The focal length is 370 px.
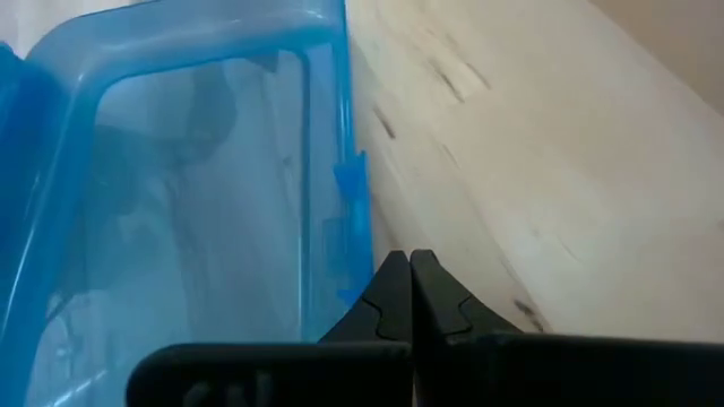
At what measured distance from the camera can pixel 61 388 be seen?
15.0 cm

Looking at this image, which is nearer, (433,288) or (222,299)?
(433,288)

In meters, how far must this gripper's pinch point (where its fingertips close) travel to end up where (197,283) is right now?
0.096

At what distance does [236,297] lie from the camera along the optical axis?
0.151 meters

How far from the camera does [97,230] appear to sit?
0.174 meters

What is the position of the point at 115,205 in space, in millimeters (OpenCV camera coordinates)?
(-123, 0, 178)

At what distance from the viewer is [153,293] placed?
157 millimetres

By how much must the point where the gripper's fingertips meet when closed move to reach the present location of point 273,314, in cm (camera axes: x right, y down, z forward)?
(-4.8, 2.5, 3.7)

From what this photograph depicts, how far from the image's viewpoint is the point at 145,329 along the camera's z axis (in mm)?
151

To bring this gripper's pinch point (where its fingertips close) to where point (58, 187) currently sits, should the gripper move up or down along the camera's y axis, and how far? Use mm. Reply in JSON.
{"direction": "up", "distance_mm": 28}

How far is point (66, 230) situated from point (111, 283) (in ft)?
0.139

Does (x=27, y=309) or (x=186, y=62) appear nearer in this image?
(x=27, y=309)

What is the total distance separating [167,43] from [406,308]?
0.684 feet

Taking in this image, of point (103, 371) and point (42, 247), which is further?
point (42, 247)

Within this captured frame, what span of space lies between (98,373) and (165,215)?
0.229 ft

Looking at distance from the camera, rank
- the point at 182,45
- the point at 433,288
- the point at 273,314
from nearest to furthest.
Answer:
1. the point at 433,288
2. the point at 273,314
3. the point at 182,45

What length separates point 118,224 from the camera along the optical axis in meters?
0.174

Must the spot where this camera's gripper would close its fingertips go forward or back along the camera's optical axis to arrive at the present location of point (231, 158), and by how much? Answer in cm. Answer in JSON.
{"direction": "forward", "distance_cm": 6.6}

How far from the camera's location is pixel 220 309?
0.150m

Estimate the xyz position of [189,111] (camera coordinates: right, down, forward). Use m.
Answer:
(-0.092, -0.049, 0.190)

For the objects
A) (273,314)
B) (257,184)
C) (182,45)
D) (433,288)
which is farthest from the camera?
(182,45)

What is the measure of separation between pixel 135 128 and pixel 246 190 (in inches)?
3.14

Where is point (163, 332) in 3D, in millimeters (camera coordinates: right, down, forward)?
(-83, 52, 149)

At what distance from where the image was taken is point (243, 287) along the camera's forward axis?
0.500 feet

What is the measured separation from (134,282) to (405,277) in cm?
13.6

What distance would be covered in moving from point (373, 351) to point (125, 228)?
0.179 m

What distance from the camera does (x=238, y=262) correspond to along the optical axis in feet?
0.515
